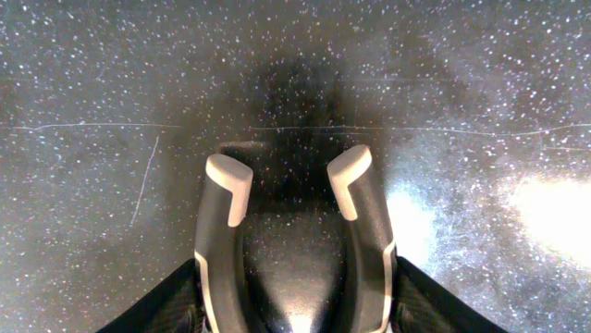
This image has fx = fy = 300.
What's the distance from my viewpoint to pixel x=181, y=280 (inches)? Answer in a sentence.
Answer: From the viewpoint of this photo, pixel x=181, y=280 is 2.8in away.
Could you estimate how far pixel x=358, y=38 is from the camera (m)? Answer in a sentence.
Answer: The distance from the camera to pixel x=358, y=38 is 0.083m.
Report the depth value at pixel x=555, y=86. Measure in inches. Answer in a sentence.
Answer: Pixel x=555, y=86 is at a depth of 3.5in.
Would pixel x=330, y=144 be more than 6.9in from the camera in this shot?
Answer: No.
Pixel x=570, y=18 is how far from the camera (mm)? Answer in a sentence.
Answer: From the lens, pixel x=570, y=18 is about 84mm away.
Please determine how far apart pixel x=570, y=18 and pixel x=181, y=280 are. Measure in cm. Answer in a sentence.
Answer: Measured in 3D, the distance from pixel x=570, y=18 to pixel x=181, y=280 is 12.5cm.
